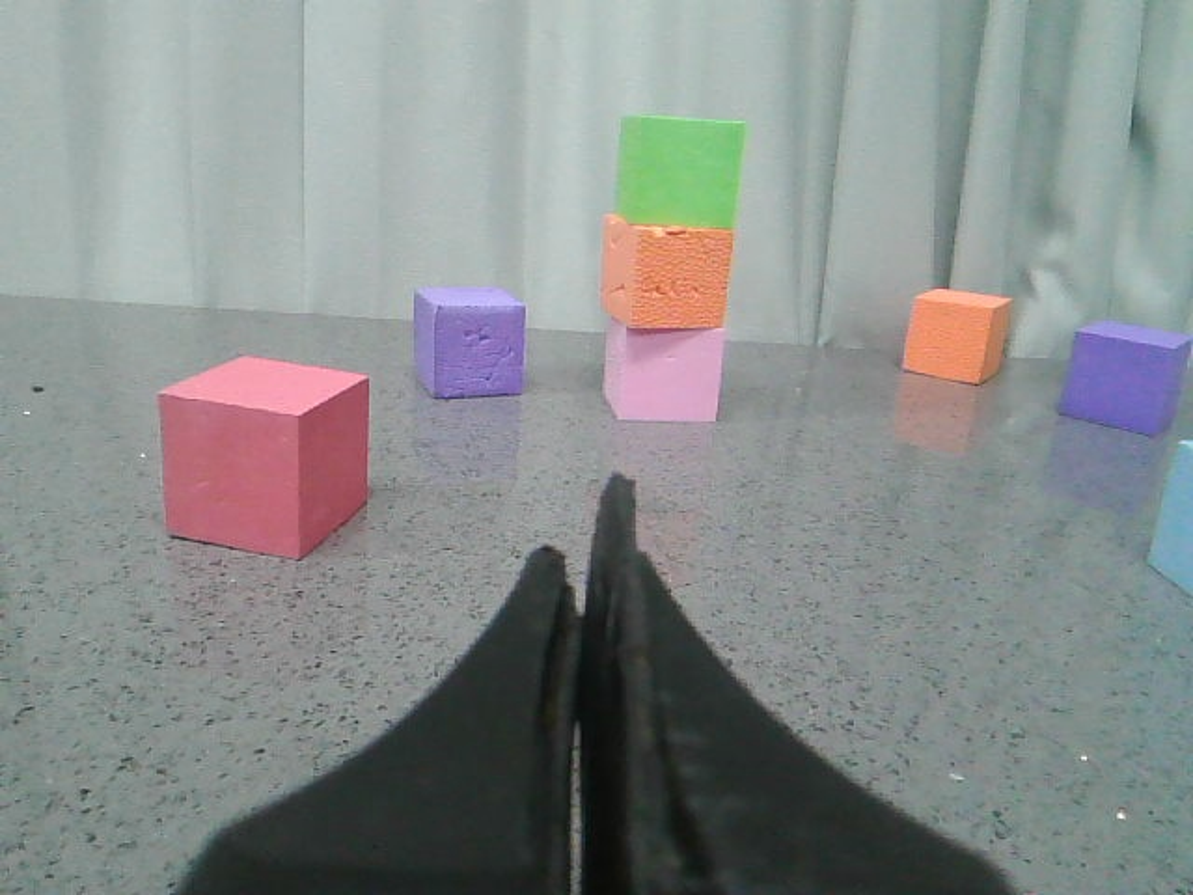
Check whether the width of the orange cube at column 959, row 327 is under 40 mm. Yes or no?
No.

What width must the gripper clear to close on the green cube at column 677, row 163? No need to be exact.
Approximately 70 mm.

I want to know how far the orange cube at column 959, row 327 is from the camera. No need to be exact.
Approximately 699 mm.

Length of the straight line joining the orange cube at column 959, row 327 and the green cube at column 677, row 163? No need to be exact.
Approximately 304 mm.

